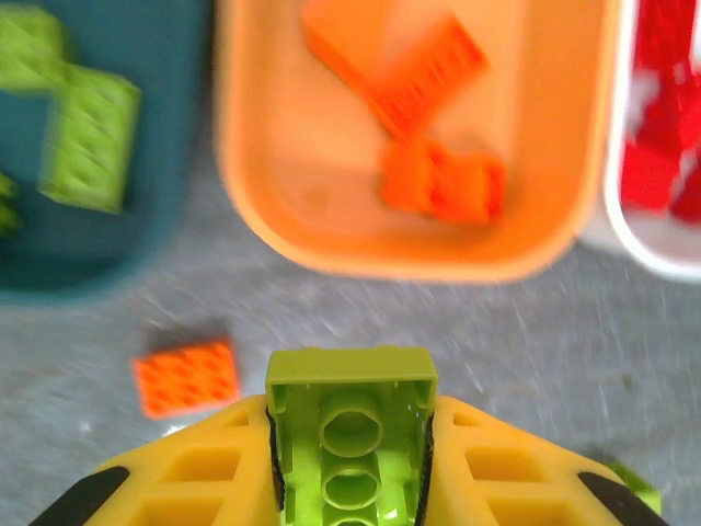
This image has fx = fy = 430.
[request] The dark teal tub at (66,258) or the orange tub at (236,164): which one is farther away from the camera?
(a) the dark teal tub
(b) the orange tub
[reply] a
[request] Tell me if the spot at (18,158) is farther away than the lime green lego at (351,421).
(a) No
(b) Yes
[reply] b
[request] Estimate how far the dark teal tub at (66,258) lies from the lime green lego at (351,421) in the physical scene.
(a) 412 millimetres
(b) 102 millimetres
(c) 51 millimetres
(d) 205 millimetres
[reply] d
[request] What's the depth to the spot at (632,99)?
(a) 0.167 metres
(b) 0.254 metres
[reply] b
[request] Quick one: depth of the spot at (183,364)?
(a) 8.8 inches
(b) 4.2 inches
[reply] a
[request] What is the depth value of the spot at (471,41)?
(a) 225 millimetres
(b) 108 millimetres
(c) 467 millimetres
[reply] a
